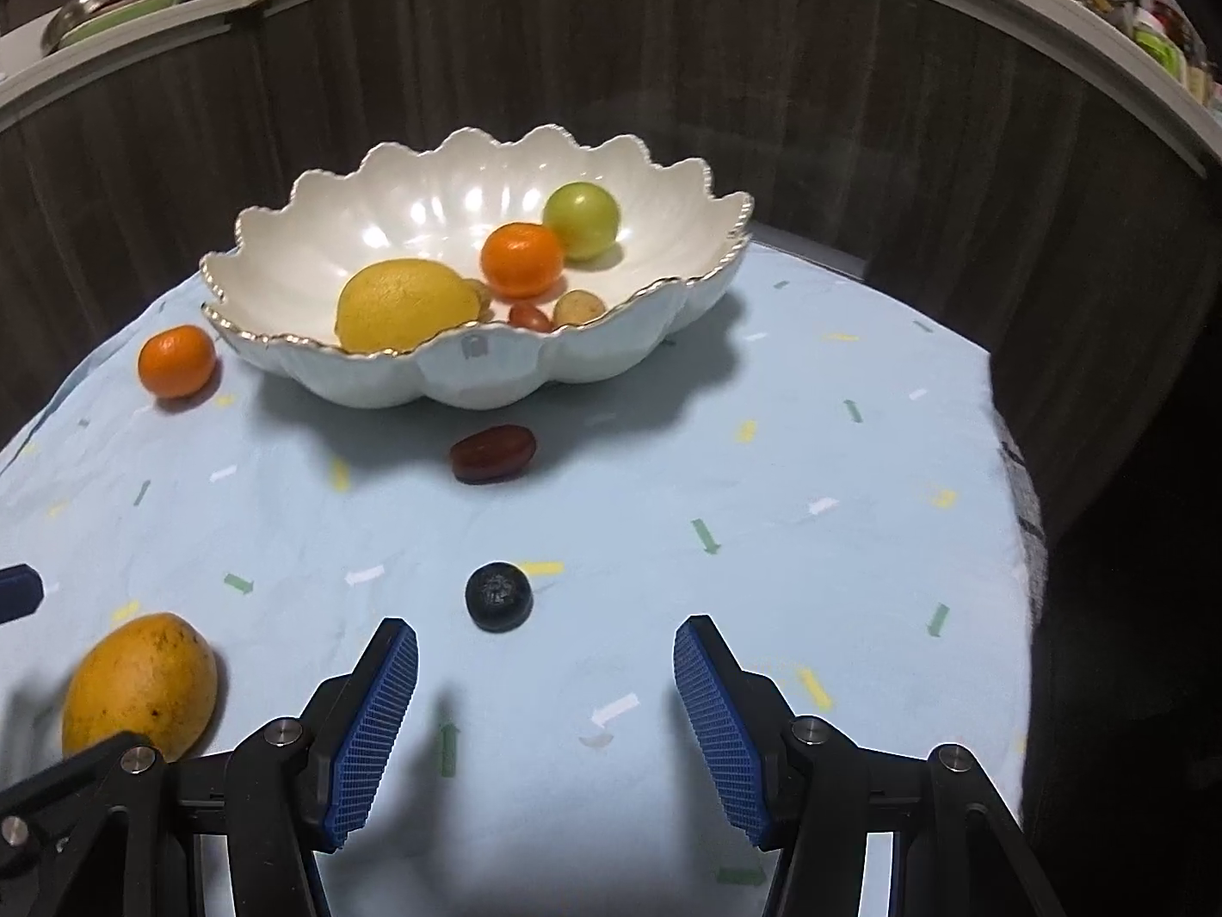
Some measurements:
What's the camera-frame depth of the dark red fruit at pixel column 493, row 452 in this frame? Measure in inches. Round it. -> The camera is 8 in from the dark red fruit at pixel column 493, row 452.
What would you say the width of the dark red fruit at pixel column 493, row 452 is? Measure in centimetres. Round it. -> I'd say 2 cm.
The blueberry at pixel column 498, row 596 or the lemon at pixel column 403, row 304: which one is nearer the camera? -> The closer one is the blueberry.
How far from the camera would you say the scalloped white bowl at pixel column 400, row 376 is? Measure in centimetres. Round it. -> The scalloped white bowl at pixel column 400, row 376 sits about 17 cm away.
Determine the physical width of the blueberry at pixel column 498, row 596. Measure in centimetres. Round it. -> Just about 2 cm.
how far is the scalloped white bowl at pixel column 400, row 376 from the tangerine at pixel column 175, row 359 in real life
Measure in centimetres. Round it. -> Roughly 15 cm.
